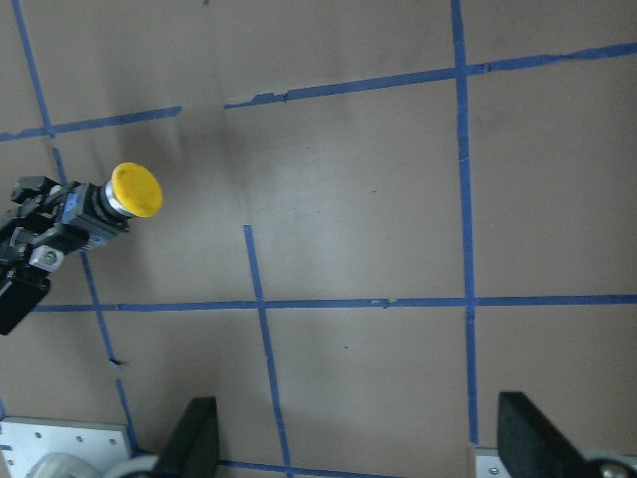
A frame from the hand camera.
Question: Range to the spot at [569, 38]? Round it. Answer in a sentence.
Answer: Relative to the camera, the spot at [569, 38] sits at a depth of 42 centimetres.

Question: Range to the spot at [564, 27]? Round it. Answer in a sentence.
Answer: Relative to the camera, the spot at [564, 27] sits at a depth of 41 centimetres.

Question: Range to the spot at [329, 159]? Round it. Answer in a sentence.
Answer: Relative to the camera, the spot at [329, 159] sits at a depth of 50 centimetres.

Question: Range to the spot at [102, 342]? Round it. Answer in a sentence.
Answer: Relative to the camera, the spot at [102, 342] sits at a depth of 64 centimetres.

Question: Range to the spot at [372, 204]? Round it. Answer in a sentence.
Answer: Relative to the camera, the spot at [372, 204] sits at a depth of 50 centimetres.

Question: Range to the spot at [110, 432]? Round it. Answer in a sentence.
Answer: Relative to the camera, the spot at [110, 432] sits at a depth of 67 centimetres.

